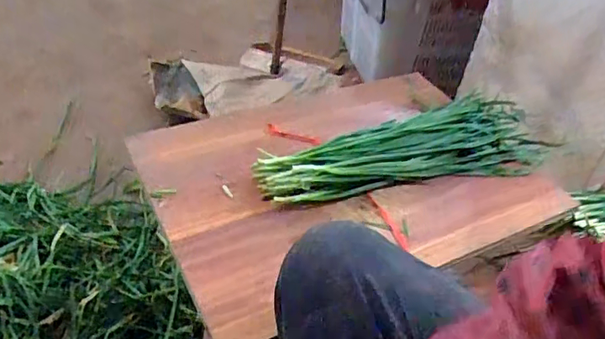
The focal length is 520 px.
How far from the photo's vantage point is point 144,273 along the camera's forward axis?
0.858 m

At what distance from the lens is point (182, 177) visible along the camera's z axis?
2.377 ft

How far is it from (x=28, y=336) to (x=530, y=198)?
71.9 cm

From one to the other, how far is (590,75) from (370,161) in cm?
45.6

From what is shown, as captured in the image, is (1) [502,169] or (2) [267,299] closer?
(2) [267,299]

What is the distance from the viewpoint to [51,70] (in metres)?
1.135

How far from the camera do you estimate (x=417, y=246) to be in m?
0.670

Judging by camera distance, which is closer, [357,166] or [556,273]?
[556,273]

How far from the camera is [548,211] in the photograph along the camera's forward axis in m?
0.737

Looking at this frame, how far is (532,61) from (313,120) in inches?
20.33

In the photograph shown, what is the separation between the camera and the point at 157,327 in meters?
0.795

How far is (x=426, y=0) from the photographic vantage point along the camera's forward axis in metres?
1.229

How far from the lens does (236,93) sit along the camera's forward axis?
1.290 m

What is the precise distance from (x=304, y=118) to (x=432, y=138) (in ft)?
0.701

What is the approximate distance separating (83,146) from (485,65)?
3.044 feet

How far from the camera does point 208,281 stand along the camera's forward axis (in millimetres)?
594

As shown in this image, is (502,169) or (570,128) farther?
(570,128)

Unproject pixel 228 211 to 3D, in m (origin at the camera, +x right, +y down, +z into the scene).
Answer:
(-0.095, 0.053, 0.673)

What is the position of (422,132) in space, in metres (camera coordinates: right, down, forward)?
(0.175, -0.053, 0.763)

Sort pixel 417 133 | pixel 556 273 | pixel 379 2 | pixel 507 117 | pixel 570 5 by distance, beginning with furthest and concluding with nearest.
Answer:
pixel 379 2
pixel 570 5
pixel 507 117
pixel 417 133
pixel 556 273

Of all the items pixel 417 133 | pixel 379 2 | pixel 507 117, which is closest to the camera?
pixel 417 133

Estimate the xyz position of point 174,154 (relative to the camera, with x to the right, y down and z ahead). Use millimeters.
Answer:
(-185, -21, 757)

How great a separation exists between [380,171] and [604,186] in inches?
20.49
